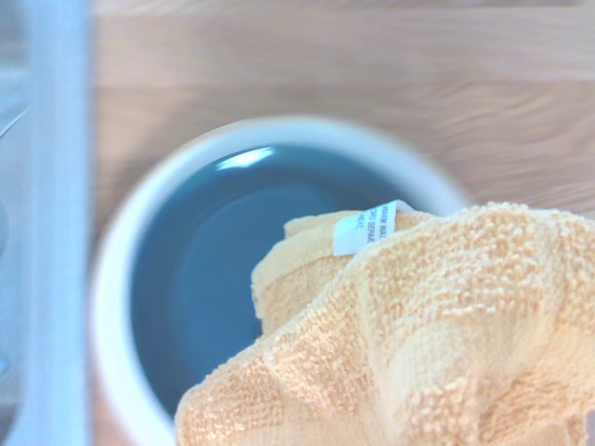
How far away does the blue plate at [196, 280] sit from the point where this was shot (cm)? Answer in a sentence.
The estimated depth of the blue plate at [196, 280] from the camera is 36.3 centimeters.
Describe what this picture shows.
A yellow-orange terry cloth with a white tag is held over a round dish with a dark blue inside and a pale rim, on a wooden surface beside a blurry, pale bluish-grey object at the left edge.
Give me the range from the camera to point [403, 163]. (Unit: cm) Answer in a sentence.
From the viewpoint of this photo, point [403, 163] is 36.2 centimeters away.
how far is the blue plate at [196, 280] from point [328, 89] in real life
(Unit: cm) Answer in a sentence.
The real-world distance between point [328, 89] and the blue plate at [196, 280] is approximately 15.5 centimeters.
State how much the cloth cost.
I can't tell the cloth's price from the photo.
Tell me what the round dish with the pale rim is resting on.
It is resting on a wood-grain surface.
